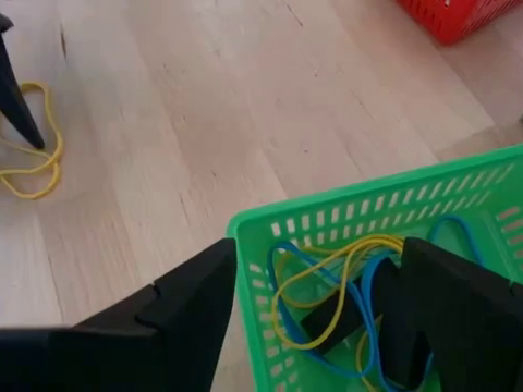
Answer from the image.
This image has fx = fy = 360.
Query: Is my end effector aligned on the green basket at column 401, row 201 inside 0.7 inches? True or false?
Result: False.
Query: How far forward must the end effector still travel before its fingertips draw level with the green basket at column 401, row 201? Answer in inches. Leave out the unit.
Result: 2.5
